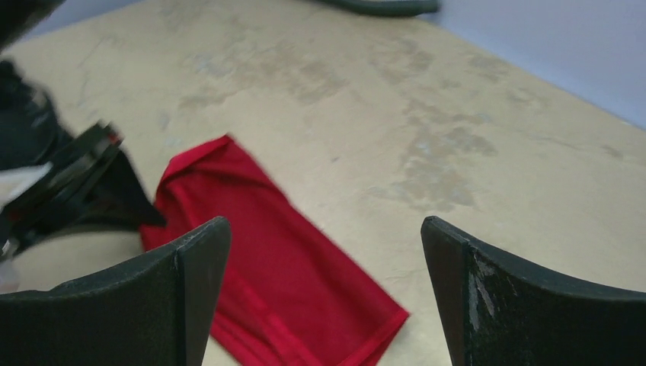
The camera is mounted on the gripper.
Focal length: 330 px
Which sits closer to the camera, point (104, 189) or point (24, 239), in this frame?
point (24, 239)

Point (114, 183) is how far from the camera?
255 mm

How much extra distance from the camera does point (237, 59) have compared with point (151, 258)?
386 mm

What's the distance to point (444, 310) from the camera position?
124 mm

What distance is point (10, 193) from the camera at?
166 mm

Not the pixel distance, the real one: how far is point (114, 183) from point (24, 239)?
76 mm

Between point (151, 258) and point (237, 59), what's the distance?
446 mm

